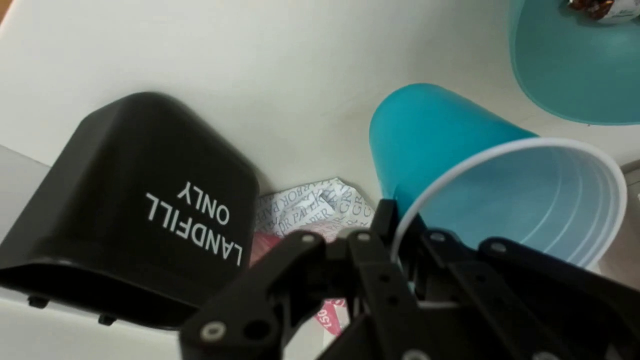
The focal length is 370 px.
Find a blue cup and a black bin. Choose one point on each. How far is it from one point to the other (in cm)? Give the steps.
Blue cup: pixel (525, 188), depth ≈ 18.7 cm
Black bin: pixel (125, 245), depth ≈ 25.5 cm
Offset across the image ≈ 24.4 cm
Depth offset = 25.5 − 18.7 = 6.8 cm
Total distance = √(offset across the image² + depth offset²) = √(24.4² + 6.8²) = 25.3 cm
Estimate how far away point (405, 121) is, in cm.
18.3
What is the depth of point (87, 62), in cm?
30.6
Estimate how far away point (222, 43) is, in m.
0.283
